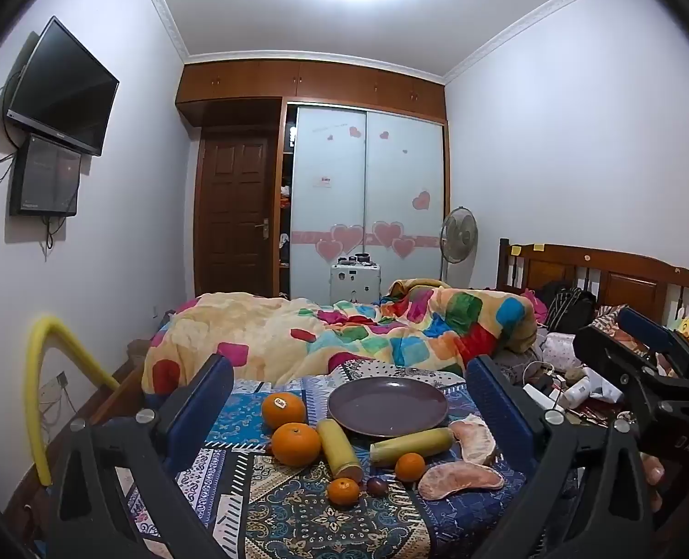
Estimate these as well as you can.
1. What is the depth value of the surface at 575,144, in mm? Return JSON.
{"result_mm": 1025}
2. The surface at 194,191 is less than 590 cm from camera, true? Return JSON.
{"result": true}
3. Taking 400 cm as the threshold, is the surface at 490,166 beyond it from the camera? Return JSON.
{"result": false}
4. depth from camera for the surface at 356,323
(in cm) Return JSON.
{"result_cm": 112.9}
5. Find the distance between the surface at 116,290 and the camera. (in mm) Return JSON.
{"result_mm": 1310}
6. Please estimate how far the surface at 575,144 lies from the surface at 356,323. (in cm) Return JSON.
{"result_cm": 153.4}
